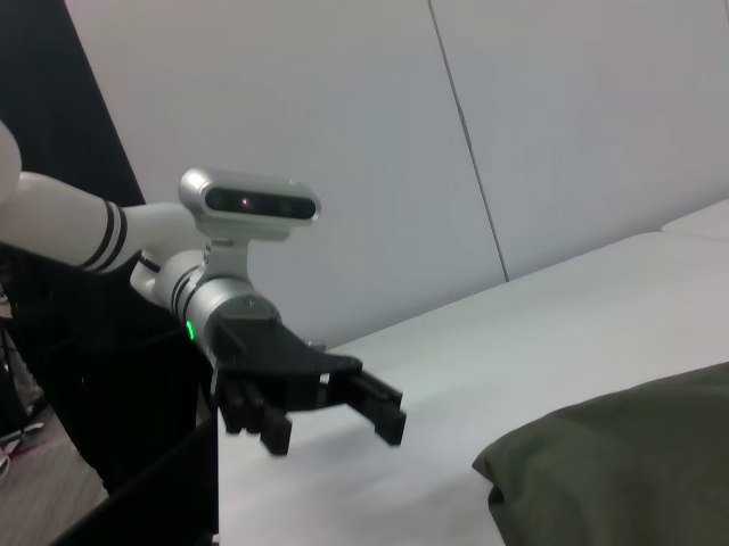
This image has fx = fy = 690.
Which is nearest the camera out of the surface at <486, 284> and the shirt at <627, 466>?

the shirt at <627, 466>

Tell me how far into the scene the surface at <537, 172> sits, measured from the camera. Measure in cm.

92.5 centimeters

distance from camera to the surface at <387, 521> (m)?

0.461 meters

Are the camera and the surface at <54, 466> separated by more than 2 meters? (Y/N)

Y

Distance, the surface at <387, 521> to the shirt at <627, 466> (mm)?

157 millimeters

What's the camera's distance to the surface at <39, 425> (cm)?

354.2 centimeters

